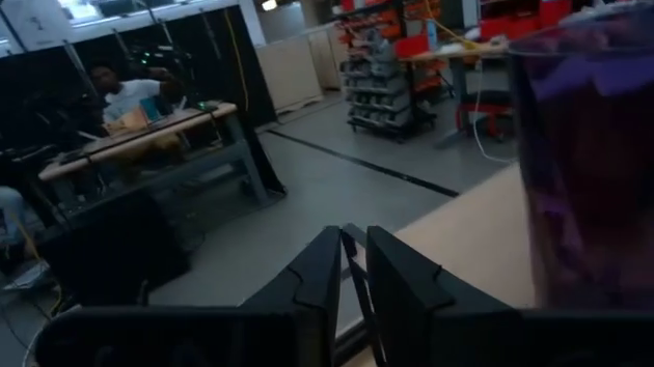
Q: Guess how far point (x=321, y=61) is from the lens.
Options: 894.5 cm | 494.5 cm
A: 494.5 cm
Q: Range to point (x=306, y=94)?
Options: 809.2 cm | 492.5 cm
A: 492.5 cm
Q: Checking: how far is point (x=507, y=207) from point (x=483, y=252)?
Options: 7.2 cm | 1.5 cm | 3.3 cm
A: 7.2 cm
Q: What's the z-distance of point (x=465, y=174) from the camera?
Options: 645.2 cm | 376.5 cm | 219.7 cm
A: 219.7 cm
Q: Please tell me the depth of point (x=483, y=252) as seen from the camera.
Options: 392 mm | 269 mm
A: 269 mm
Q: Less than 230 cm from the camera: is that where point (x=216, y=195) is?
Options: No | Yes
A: No
